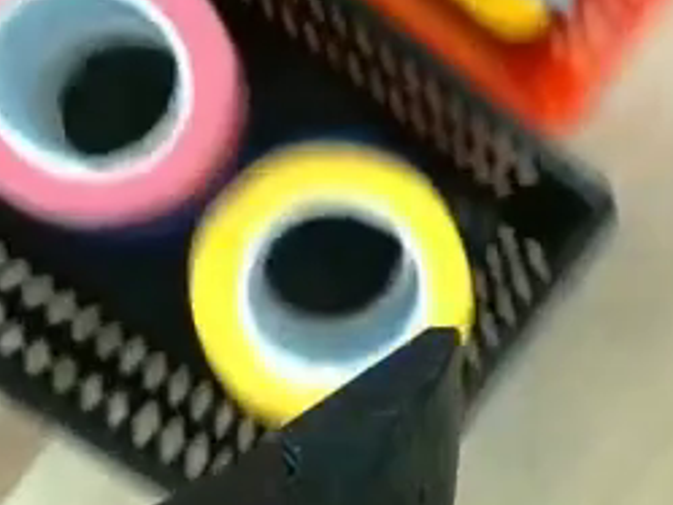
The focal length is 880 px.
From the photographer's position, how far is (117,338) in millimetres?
236

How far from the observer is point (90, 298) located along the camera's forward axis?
0.25 m

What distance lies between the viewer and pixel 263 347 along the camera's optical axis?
20.0 cm

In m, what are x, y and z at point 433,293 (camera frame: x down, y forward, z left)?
(0.009, 0.198, -0.022)

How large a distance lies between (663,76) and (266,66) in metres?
0.11

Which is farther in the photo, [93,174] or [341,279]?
[341,279]

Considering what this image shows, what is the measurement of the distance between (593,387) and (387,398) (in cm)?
18.1

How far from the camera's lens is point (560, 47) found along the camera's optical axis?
0.21 m

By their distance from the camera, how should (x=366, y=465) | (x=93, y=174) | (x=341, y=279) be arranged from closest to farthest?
(x=366, y=465) < (x=93, y=174) < (x=341, y=279)

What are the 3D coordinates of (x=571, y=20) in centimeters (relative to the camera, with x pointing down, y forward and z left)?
(-6.1, 22.2, -6.1)

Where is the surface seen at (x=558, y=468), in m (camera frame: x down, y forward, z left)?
(0.064, 0.252, -0.065)

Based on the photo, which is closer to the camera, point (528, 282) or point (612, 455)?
point (528, 282)

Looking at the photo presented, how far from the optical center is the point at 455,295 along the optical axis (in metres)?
0.20

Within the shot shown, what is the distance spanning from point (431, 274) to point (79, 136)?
0.11m

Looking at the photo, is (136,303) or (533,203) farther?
(136,303)

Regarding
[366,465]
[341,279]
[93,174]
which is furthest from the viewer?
[341,279]

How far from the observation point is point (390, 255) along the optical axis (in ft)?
0.75

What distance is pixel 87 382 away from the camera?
0.709ft

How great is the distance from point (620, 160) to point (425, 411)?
7.14 inches

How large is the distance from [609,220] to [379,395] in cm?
12.3

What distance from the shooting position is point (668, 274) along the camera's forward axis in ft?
0.81

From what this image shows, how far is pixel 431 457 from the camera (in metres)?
0.09

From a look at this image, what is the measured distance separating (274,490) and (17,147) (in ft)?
0.49
